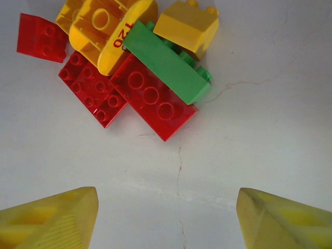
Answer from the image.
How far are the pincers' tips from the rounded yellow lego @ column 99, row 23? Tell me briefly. The fingertips are 117 mm from the rounded yellow lego @ column 99, row 23.
